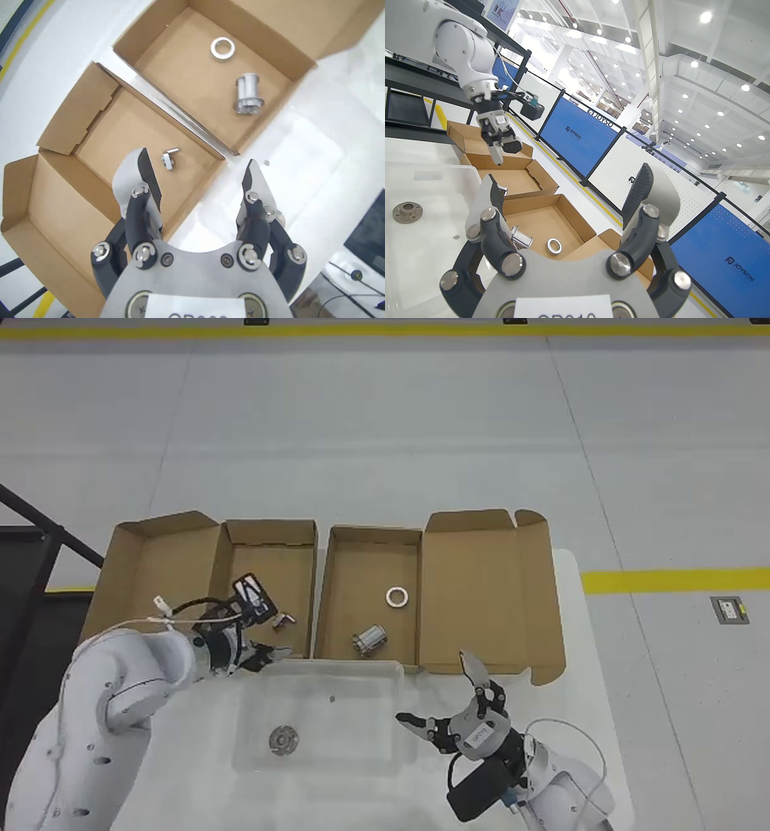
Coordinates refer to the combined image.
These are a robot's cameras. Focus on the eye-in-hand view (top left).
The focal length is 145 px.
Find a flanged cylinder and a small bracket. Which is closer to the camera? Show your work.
Flanged cylinder: at (248, 92), depth ≈ 25.7 cm
Small bracket: at (169, 158), depth ≈ 29.6 cm
Depths: 25.7 < 29.6
Closer to the camera: flanged cylinder
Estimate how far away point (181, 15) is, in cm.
31.0
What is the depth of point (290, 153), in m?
0.291
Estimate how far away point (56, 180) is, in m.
0.273
